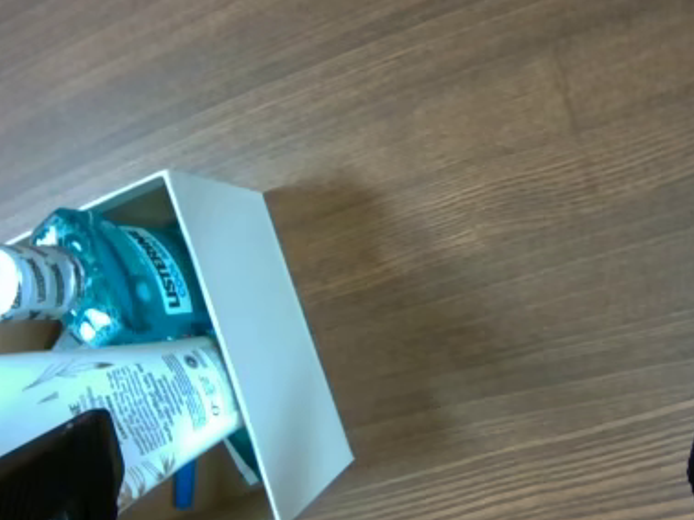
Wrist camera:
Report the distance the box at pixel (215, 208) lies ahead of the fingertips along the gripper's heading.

The box at pixel (215, 208): 23 cm.

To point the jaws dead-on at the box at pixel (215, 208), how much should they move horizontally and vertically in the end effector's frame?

Go 12 cm to the left and 6 cm down.

